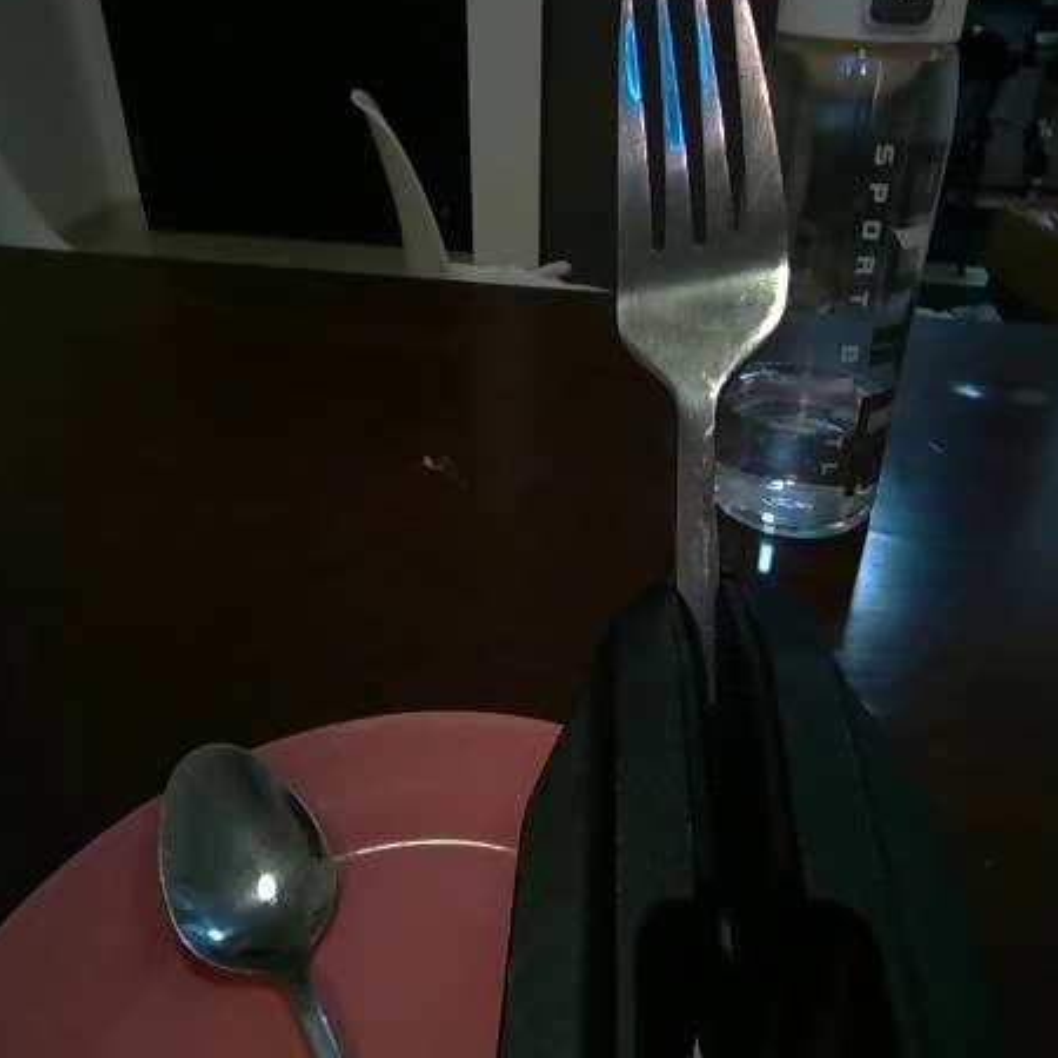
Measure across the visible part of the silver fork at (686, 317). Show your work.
Actual span: about 2.1 cm
Opposite edges: (617, 317), (779, 317)
Span in the image = 779 - 617 = 162 px
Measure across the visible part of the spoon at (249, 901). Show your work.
Actual span: about 3.7 cm
Opposite edges: (169, 904), (335, 898)
Span in the image = sqrt((335 - 169)^2 + (904 - 898)^2) = 166 px
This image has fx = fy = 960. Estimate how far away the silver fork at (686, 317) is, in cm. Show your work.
Distance from the camera = focal length * actual span / span in the image = 960 * 2.1 / 162 = 12.4 cm
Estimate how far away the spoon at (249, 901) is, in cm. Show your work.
Distance from the camera = focal length * actual span / span in the image = 960 * 3.7 / 166 = 21.4 cm
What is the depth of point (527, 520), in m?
0.40
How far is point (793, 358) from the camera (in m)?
0.36
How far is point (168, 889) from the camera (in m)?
0.22
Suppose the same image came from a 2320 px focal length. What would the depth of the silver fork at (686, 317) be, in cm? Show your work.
Distance from the camera = focal length * actual span / span in the image = 2320 * 2.1 / 162 = 30.1 cm
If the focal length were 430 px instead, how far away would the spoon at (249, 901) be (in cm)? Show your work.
Distance from the camera = focal length * actual span / span in the image = 430 * 3.7 / 166 = 9.6 cm
